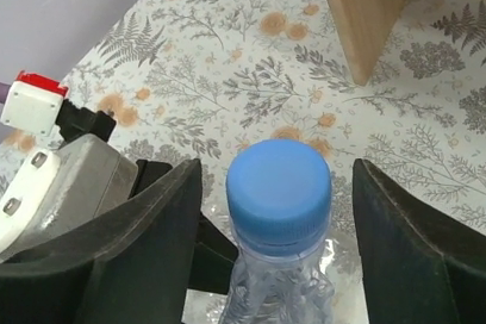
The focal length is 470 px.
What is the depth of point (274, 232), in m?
0.134
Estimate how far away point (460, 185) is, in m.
0.481
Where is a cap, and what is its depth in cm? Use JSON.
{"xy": [278, 178], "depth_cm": 13.9}
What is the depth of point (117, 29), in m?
0.747
